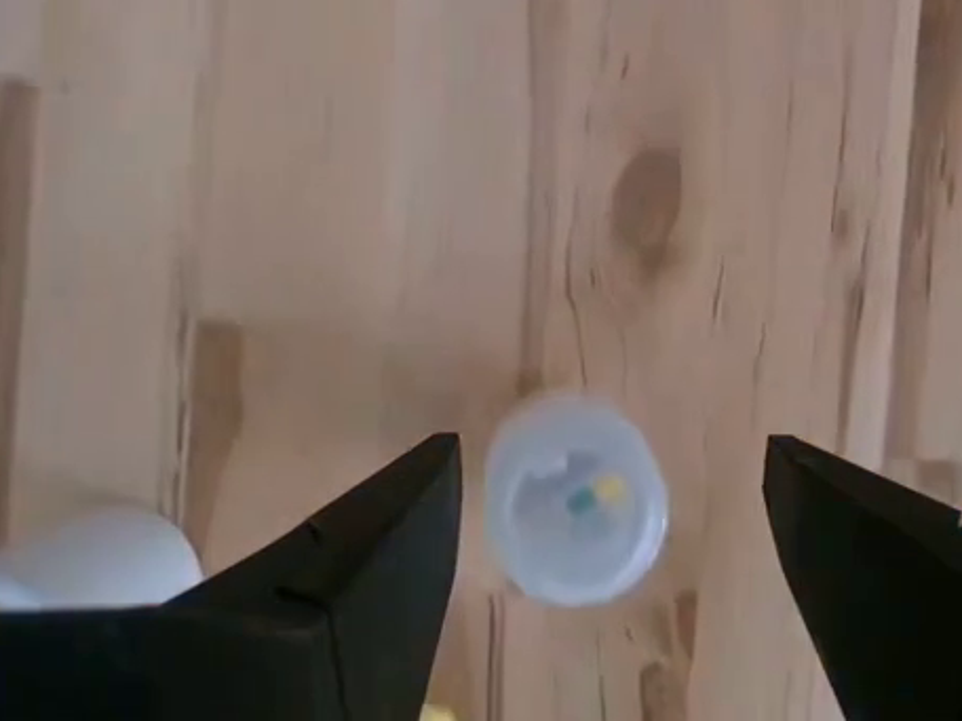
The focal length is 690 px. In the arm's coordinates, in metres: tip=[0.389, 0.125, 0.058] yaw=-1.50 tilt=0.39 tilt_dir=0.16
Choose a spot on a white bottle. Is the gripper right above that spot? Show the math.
White bottle: pixel (576, 492)
Where the gripper would land: (622, 456)
Offset right in the picture ≈ -0.007 m
Offset up in the picture ≈ -0.005 m
Picture right, in the arm's axes = (cos(yaw), sin(yaw)) = (cos(-1.50), sin(-1.50)) = (0.071, -0.997)
Picture up, in the arm's axes = (-sin(yaw), cos(yaw)) = (0.997, 0.071)
Move = offset right * picture right + offset up * picture up = -0.007 * (0.071, -0.997) + (-0.005) * (0.997, 0.071) = (-0.005, 0.007) m
Target = tip + move = (0.389, 0.125) + (-0.005, 0.007) = (0.384, 0.132) m
Distance to move = sqrt((-0.005)^2 + 0.007^2) = 0.009 m
Lined up (within 0.02 m)? 0.009 < 0.02, so yes
